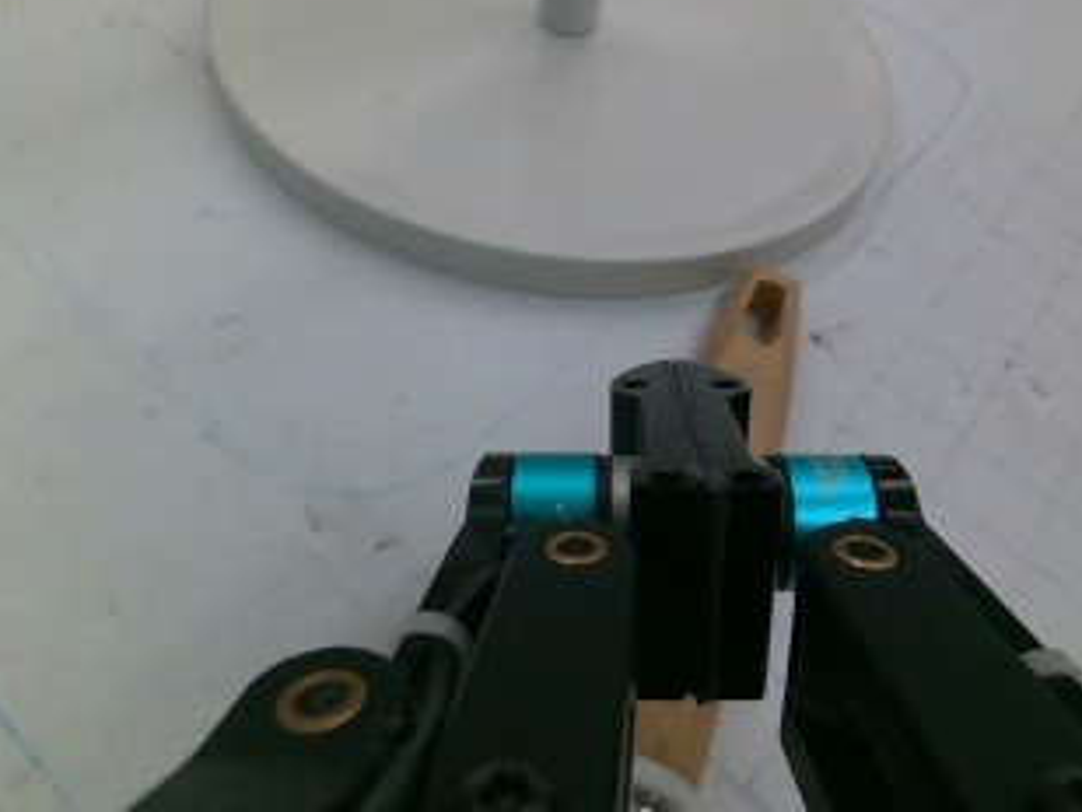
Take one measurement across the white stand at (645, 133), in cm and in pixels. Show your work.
True span ~ 18.2 cm
Opposite edges: (243, 133), (887, 133)
Span in the image = 887 - 243 = 644 px
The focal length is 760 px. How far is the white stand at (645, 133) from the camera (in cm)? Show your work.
Depth = focal length * true span / span in the image = 760 * 18.2 / 644 = 21.5 cm
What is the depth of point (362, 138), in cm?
19.2
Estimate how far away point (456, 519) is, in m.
0.151
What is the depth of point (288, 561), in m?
0.142
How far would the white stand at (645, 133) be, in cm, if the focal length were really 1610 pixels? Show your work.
Depth = focal length * true span / span in the image = 1610 * 18.2 / 644 = 45.5 cm
